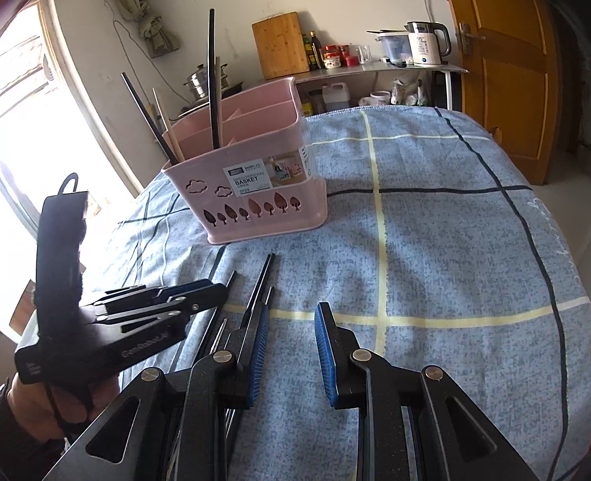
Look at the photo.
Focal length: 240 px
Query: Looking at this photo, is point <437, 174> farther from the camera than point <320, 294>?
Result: yes
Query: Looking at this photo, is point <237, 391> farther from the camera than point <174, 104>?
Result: no
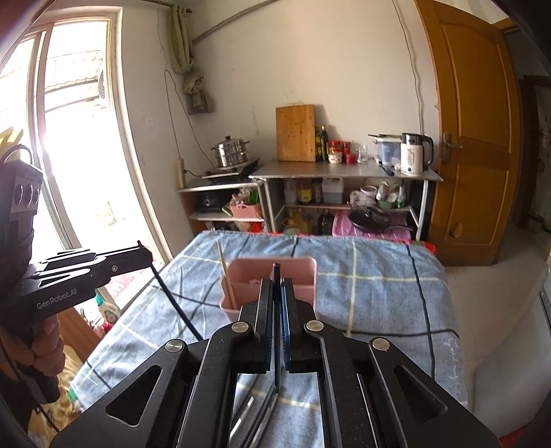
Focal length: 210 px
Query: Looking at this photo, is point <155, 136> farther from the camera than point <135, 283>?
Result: no
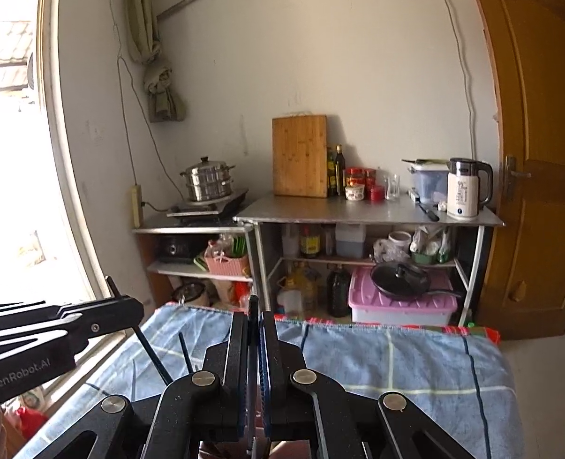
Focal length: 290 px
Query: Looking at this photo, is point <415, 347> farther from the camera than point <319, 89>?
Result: no
